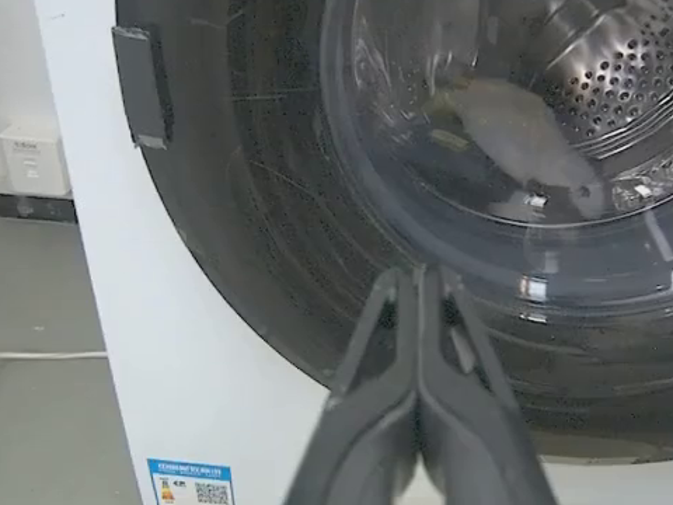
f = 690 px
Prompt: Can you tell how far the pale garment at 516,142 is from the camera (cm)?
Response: 41.5 cm.

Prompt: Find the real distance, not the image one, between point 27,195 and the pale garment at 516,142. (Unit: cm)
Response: 95.6 cm.

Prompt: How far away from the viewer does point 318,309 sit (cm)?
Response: 42.4 cm.

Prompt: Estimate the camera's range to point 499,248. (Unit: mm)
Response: 441 mm.

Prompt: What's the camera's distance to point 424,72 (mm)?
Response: 396 mm.

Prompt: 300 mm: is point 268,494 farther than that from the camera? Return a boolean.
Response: True

